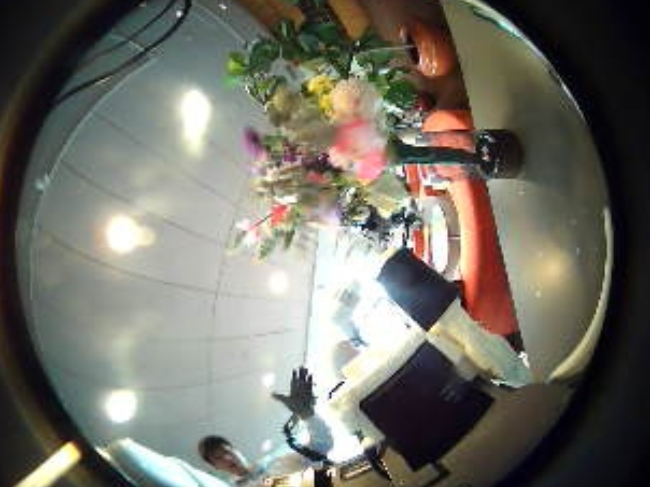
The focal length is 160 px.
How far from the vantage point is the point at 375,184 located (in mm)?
365

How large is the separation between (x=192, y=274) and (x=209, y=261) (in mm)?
250

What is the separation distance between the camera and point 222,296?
5.456 ft

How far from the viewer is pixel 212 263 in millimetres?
1559

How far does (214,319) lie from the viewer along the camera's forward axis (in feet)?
4.962

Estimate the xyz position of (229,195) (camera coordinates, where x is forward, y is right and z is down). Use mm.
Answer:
(1786, -1184, -609)

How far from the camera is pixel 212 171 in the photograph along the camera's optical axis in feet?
5.022

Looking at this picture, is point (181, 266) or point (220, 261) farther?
point (220, 261)

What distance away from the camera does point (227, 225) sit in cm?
176.4

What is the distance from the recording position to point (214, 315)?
151.9 cm

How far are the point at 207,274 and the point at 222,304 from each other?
42.5 centimetres

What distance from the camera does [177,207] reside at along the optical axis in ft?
3.871

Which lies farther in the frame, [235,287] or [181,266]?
[235,287]

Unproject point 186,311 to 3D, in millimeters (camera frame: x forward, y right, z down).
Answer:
(1212, -1376, 686)

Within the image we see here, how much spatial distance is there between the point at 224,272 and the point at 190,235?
60.4 cm

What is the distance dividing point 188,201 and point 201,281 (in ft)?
2.769

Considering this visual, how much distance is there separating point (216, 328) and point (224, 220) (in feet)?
4.238

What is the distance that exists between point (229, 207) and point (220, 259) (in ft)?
2.115

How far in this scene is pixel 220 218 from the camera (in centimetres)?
167.7

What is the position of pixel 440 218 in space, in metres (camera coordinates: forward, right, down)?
(1.785, 1.437, -0.306)
